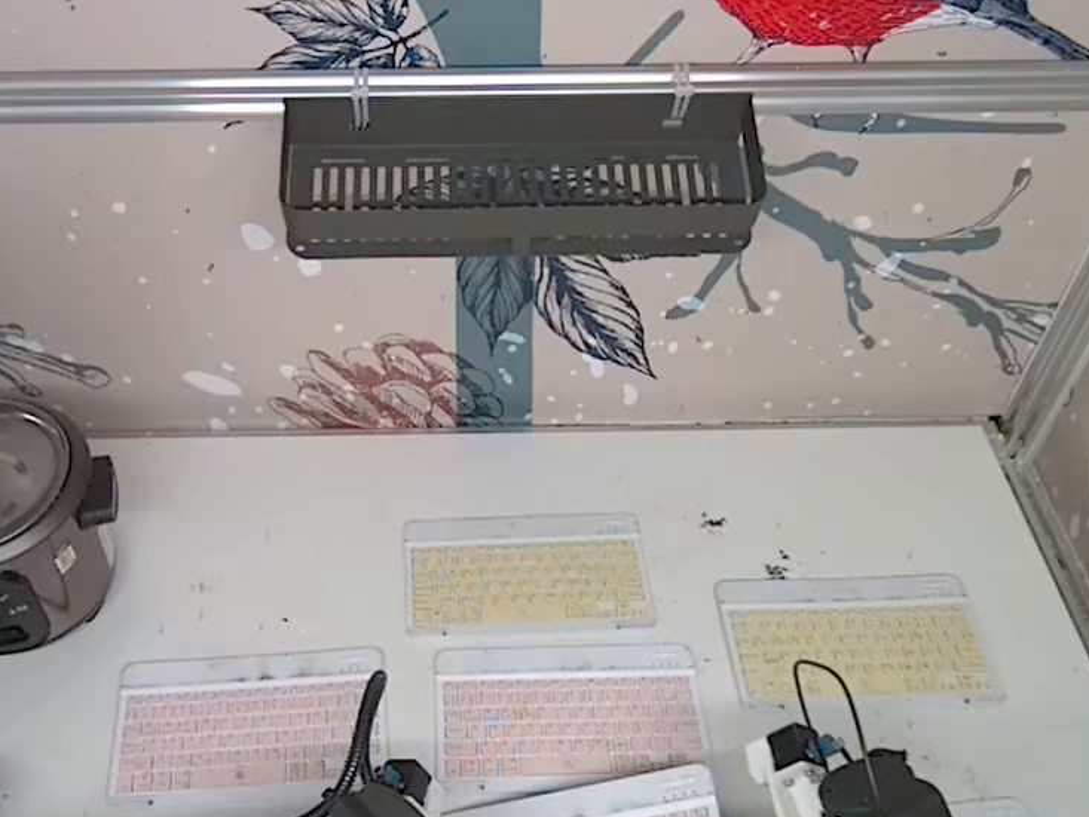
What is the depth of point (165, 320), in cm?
116.1
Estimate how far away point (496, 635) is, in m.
1.06
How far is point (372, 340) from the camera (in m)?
1.20
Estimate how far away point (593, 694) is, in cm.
101.3
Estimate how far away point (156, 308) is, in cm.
116.1
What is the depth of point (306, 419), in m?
1.27
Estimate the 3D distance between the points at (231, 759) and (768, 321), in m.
0.72
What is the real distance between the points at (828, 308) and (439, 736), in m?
0.62
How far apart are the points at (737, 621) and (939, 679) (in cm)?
19.0
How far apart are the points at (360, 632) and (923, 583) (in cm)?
56.6
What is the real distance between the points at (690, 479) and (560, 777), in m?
0.40
